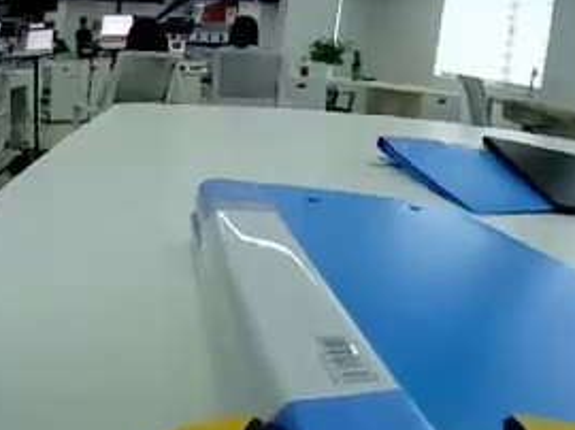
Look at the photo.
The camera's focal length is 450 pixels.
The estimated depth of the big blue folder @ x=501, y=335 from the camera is 18.1 cm.
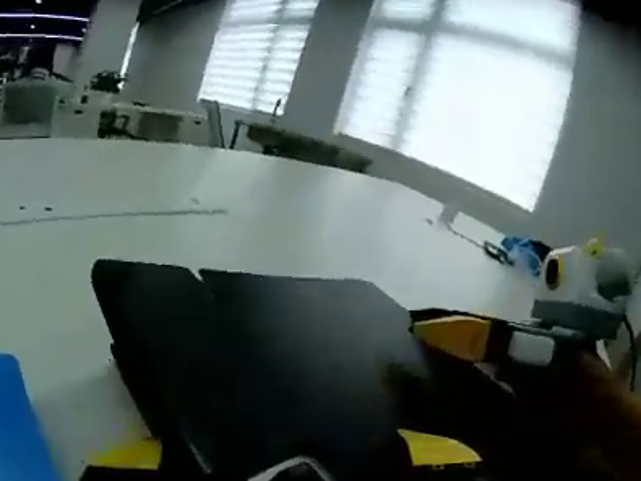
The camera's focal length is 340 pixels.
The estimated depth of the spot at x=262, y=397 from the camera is 11.2 cm.
